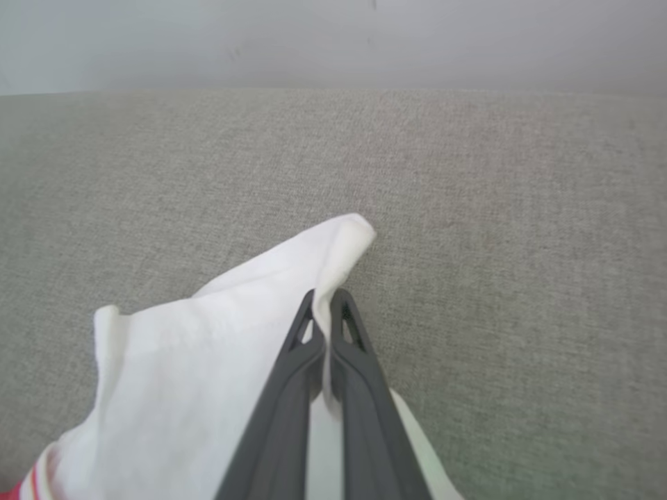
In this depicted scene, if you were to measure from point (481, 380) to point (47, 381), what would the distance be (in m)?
0.200

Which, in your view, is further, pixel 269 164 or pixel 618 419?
pixel 269 164

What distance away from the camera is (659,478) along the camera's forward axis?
111 millimetres

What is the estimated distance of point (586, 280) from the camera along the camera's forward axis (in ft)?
0.459

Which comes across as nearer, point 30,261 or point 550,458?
point 550,458

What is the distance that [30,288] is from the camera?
0.186m

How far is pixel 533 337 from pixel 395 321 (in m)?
0.054

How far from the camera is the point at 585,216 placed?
5.92 inches

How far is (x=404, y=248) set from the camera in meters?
0.159

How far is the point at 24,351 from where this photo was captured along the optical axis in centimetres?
17.1

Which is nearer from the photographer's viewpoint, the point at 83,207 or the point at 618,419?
the point at 618,419

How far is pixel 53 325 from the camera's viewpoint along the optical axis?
17.4cm

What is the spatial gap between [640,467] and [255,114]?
0.812ft

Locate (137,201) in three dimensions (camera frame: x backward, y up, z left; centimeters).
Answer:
(-20.1, 2.9, 11.6)

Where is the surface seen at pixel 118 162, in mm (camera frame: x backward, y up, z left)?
(-219, 57, 140)

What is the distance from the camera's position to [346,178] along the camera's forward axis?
0.596ft

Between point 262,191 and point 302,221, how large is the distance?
0.104 ft

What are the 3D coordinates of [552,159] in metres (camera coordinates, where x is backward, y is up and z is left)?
(-0.165, 0.044, -0.106)

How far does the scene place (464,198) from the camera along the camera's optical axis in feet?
0.540

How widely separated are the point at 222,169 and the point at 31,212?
132 millimetres

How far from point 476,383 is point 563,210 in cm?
8.7
